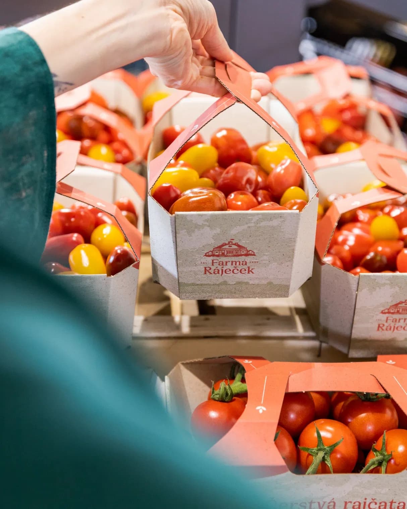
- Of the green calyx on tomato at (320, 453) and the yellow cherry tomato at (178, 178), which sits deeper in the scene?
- the yellow cherry tomato
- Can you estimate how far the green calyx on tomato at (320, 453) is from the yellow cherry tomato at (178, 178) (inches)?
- 11.2 in
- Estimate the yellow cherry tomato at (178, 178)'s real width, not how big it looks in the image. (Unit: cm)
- 2.4 cm
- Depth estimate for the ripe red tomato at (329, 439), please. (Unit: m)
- 0.627 m
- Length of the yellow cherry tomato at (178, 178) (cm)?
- 4.0 cm
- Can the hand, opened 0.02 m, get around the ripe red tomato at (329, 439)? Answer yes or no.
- no
